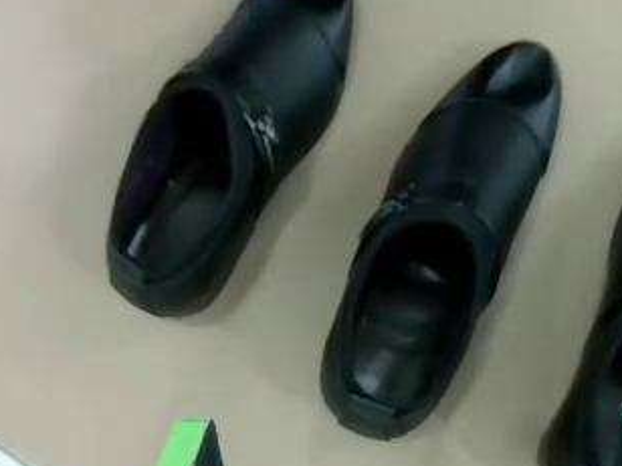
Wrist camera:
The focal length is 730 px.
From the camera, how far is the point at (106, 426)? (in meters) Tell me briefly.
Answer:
Roughly 0.460 m.
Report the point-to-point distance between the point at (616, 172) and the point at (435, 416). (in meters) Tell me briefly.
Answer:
Around 0.205 m.
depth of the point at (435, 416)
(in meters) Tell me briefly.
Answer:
Close to 0.444 m.
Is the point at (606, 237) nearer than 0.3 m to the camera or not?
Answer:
No.
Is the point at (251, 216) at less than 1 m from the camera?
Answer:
Yes.
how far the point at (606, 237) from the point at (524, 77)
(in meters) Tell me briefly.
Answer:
About 0.119 m apart.
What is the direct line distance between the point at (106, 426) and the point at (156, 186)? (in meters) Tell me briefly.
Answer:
Around 0.161 m, point to point.
